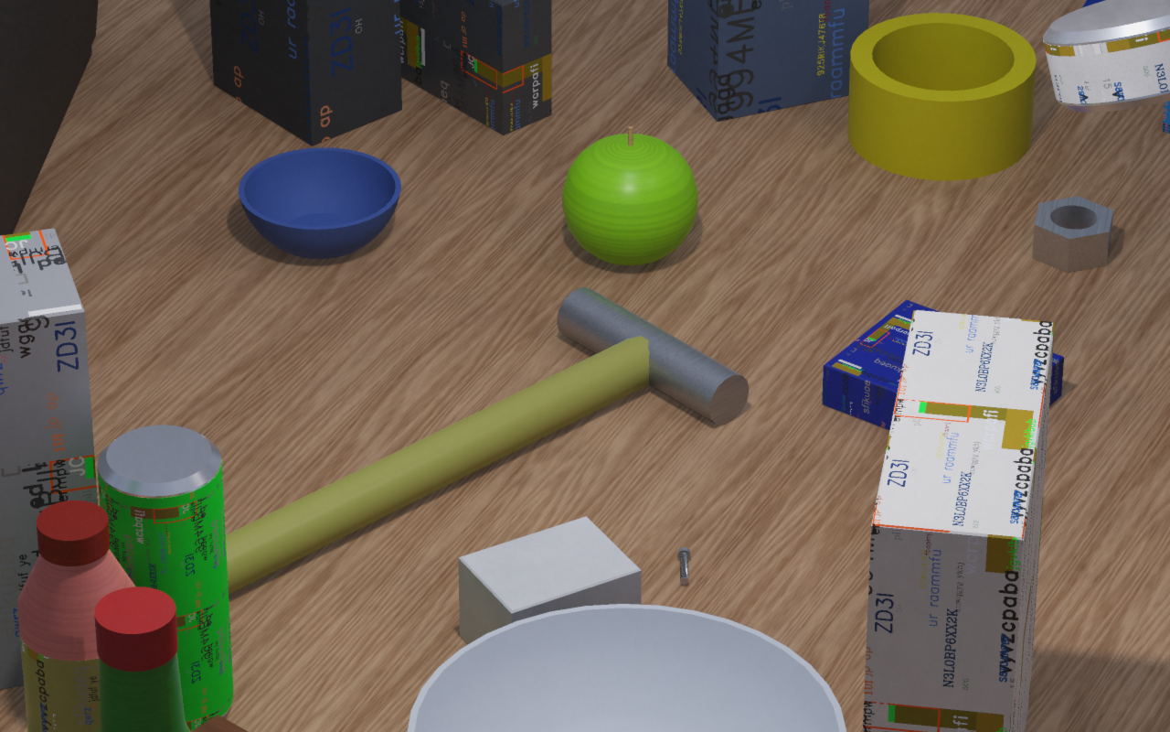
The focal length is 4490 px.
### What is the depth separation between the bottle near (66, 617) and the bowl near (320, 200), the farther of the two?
0.47m

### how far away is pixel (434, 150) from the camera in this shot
2.41m

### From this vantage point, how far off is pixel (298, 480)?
2.14m

